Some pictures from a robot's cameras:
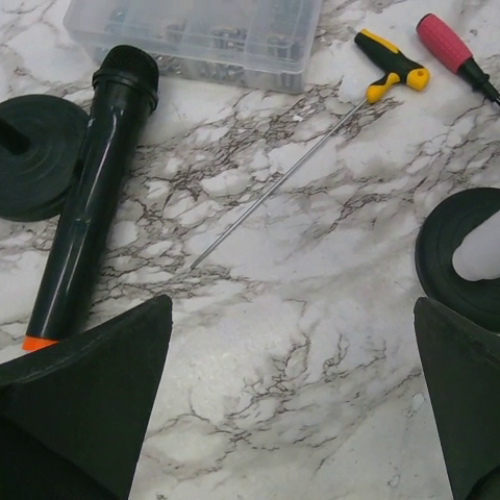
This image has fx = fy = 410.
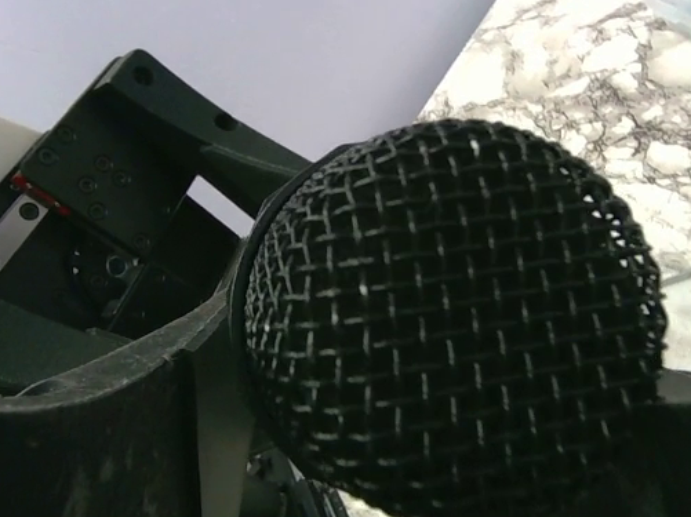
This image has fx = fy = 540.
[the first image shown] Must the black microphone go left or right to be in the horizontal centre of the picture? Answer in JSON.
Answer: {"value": "right"}
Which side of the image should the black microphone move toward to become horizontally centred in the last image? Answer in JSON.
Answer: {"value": "left"}
